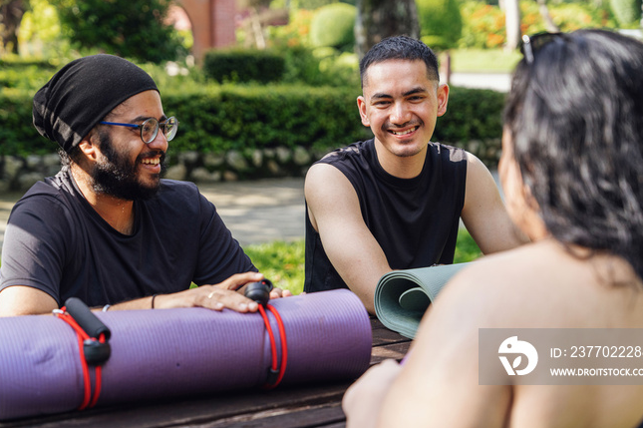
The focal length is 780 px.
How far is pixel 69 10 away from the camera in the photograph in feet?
44.1

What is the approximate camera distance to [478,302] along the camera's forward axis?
112 cm

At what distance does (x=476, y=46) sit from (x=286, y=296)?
133ft

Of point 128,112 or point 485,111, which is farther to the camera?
point 485,111

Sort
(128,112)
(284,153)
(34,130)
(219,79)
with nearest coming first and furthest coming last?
(128,112)
(34,130)
(284,153)
(219,79)

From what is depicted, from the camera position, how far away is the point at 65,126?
2650mm

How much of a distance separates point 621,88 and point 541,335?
38 cm

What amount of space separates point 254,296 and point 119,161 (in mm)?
1026

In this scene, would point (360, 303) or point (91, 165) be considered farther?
point (91, 165)

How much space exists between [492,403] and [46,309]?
153 cm

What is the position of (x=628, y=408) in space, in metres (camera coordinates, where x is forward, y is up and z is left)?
(1.23, -0.31, -0.49)

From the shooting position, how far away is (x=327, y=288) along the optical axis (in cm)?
311

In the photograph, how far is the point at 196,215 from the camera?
2.85 m

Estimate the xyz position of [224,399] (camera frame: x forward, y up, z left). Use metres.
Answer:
(1.83, -0.44, 0.23)

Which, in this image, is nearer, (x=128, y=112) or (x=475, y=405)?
(x=475, y=405)

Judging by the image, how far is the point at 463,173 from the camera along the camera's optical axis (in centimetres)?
326

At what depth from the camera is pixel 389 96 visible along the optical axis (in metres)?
3.24

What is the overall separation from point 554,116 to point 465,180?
83.8 inches

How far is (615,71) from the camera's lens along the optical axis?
3.76ft

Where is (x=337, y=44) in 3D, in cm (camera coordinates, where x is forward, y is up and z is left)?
(3487, 763, -72)

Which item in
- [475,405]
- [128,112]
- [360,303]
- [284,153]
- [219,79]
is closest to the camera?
[475,405]

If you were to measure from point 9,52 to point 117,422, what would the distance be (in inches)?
709

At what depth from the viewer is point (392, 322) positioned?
2.45m
